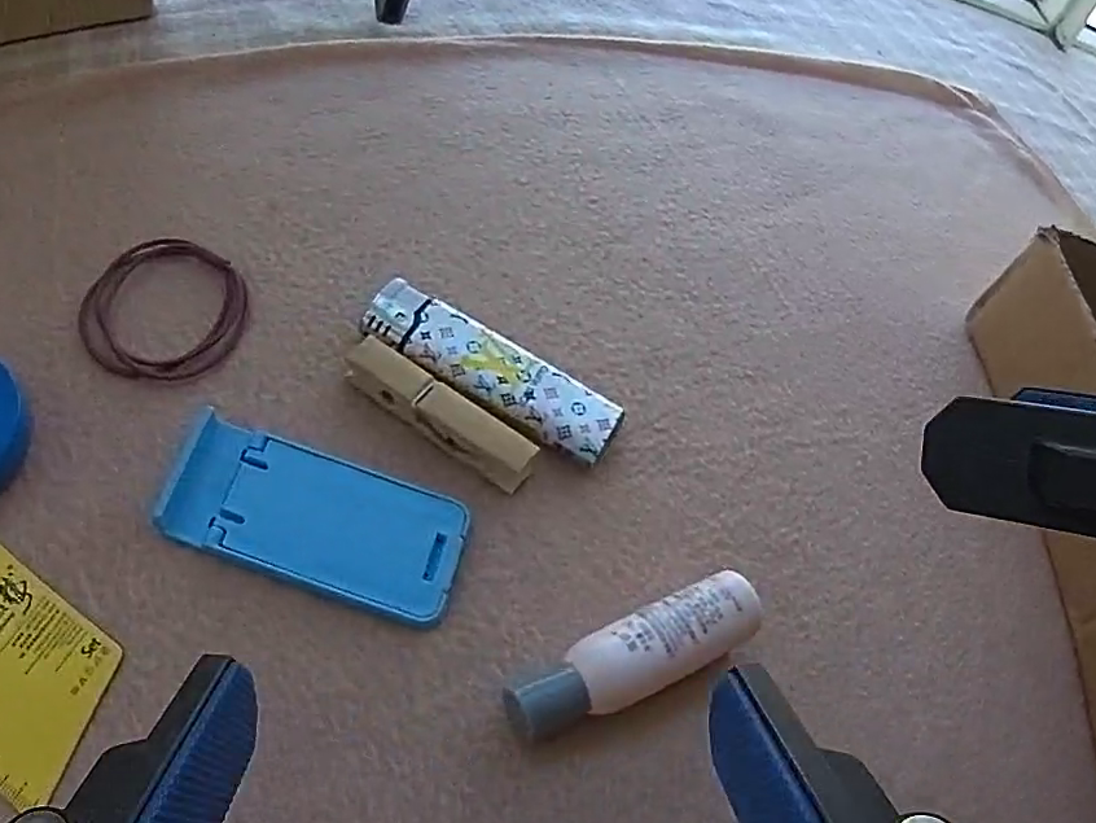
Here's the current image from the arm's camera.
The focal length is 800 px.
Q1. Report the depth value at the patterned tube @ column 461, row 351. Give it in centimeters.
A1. The patterned tube @ column 461, row 351 sits about 23.2 centimeters away.

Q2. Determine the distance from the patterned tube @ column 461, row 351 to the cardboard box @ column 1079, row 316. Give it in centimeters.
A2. Roughly 23.7 centimeters.

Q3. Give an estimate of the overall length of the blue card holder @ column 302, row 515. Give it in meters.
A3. About 0.079 meters.

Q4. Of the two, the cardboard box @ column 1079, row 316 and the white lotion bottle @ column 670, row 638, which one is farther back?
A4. Looks like the cardboard box.

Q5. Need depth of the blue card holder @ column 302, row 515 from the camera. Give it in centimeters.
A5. Somewhere near 20.3 centimeters.

